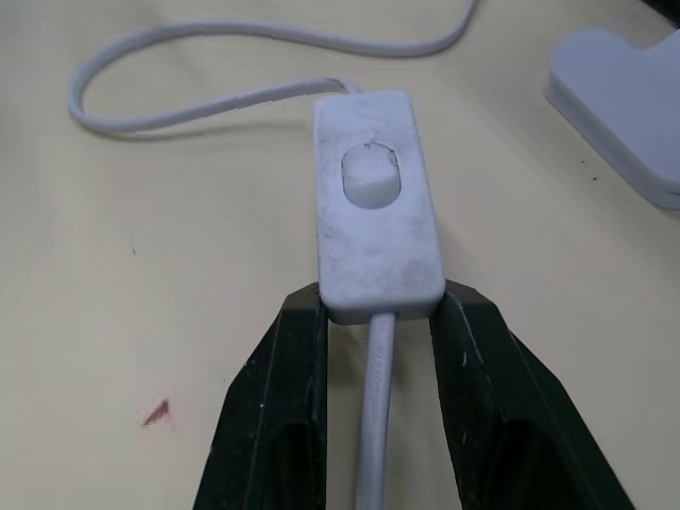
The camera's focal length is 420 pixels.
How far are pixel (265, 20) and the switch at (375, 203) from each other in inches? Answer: Roughly 5.5 in.
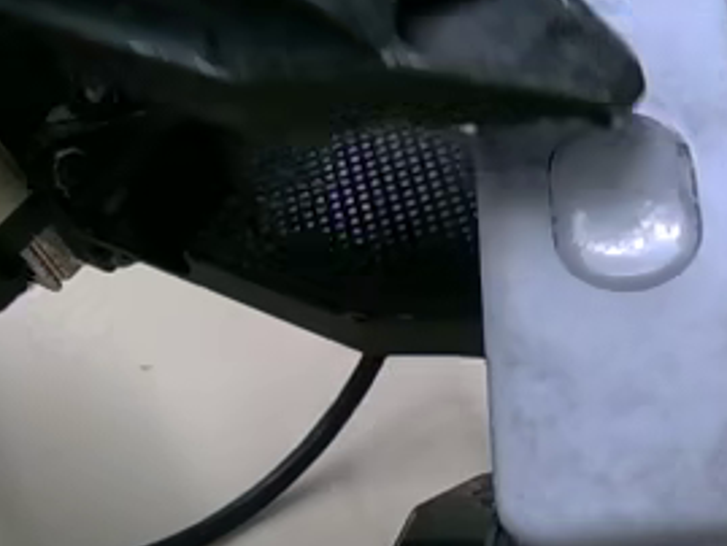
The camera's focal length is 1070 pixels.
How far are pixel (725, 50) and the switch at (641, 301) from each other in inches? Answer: Roughly 1.1 in.
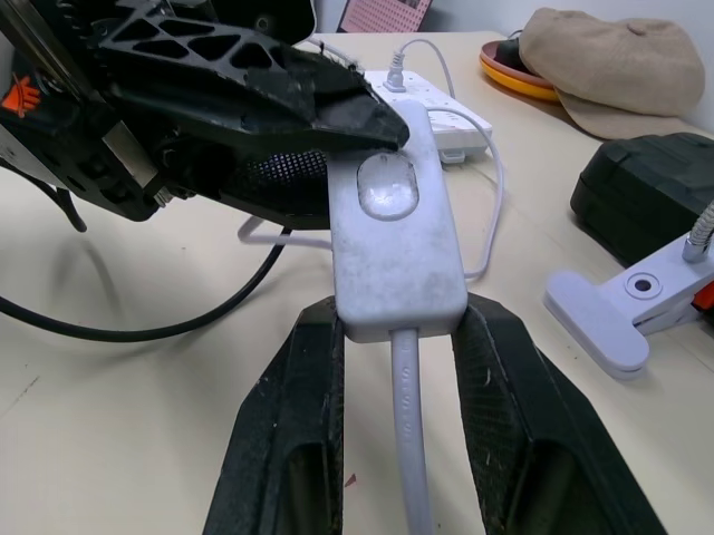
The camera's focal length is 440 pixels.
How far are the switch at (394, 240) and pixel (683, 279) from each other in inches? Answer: Roughly 9.5 in.
